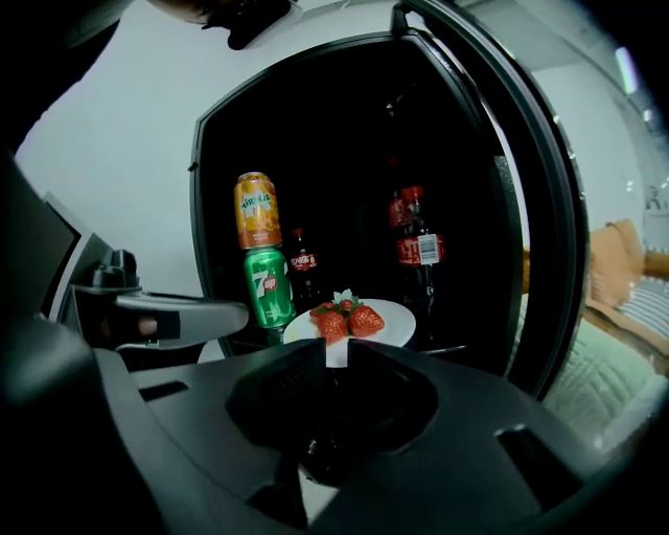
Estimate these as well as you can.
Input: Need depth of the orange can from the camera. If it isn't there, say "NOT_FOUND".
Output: 8 inches.
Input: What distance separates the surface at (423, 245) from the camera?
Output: 6 inches.
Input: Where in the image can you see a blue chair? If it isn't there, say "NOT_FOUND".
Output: NOT_FOUND
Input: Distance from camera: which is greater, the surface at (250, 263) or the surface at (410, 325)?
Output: The surface at (250, 263).
